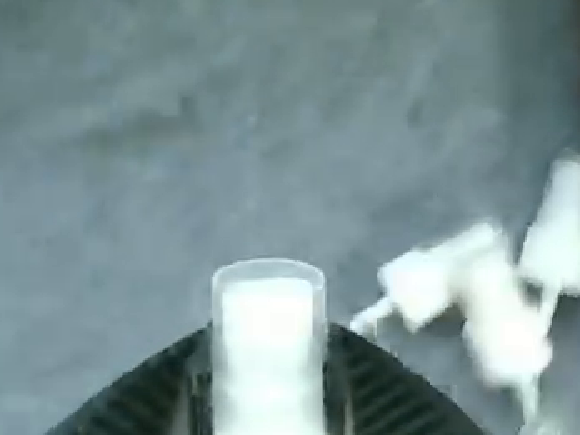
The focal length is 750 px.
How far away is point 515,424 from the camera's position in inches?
9.76

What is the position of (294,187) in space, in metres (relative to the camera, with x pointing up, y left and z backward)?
(0.010, -0.001, -0.254)

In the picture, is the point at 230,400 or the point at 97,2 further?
the point at 97,2

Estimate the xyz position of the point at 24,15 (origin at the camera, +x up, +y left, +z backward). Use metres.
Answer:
(0.070, 0.092, -0.262)

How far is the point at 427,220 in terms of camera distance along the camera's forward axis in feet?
0.822

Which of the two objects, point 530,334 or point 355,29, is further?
point 355,29

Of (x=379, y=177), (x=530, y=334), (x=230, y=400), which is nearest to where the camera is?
(x=230, y=400)

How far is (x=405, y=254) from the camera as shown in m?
0.239

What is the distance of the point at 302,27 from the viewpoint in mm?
255

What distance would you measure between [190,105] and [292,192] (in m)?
0.046

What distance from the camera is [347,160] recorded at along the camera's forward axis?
25.3cm

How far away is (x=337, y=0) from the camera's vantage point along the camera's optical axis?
0.833ft

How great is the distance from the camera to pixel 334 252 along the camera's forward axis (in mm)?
253

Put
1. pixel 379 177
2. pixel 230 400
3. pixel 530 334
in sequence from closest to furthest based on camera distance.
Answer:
1. pixel 230 400
2. pixel 530 334
3. pixel 379 177

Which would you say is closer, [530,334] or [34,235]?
[530,334]

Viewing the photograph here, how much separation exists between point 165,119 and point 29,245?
0.066m

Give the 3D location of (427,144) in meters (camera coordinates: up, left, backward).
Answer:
(0.024, -0.045, -0.251)

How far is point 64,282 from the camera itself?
0.856 feet

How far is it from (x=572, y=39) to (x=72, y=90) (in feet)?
0.549

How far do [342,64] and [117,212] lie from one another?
3.62 inches

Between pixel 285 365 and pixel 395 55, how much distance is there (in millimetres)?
158

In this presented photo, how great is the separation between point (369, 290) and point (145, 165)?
0.087 meters

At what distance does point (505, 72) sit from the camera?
0.818 ft
